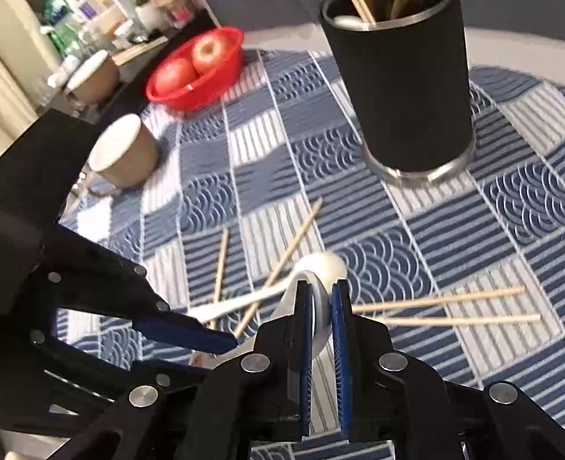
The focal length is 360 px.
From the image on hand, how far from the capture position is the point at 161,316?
18.9cm

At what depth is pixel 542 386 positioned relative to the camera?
0.596 ft

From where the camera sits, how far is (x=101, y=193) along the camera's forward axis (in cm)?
50.4

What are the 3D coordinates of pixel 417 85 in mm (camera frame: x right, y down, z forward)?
(92, -98, 220)

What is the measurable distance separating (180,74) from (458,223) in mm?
449

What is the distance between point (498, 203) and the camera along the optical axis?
261 mm

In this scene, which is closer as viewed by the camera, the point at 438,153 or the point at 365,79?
the point at 365,79

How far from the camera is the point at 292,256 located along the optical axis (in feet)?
1.063

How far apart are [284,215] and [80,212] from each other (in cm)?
38.1

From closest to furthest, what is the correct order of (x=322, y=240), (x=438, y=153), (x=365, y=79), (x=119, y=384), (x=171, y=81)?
(x=119, y=384) < (x=365, y=79) < (x=438, y=153) < (x=322, y=240) < (x=171, y=81)

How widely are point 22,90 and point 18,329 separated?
3.578ft

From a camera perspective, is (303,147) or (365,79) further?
(303,147)

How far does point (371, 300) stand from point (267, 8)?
0.521m

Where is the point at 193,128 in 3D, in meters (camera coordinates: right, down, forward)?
(-0.131, -0.144, 0.499)

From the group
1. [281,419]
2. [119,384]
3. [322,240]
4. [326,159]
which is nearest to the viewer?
[281,419]

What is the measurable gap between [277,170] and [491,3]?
33.4 cm

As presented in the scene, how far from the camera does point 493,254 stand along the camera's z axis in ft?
0.804

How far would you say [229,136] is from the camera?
0.460m

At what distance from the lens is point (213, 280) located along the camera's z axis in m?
0.348

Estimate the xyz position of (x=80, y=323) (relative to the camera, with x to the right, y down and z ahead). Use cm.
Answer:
(-26.0, 12.3, 40.2)

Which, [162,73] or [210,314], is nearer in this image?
[210,314]

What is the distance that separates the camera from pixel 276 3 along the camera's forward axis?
52.3 cm

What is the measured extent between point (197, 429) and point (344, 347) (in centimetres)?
4.2
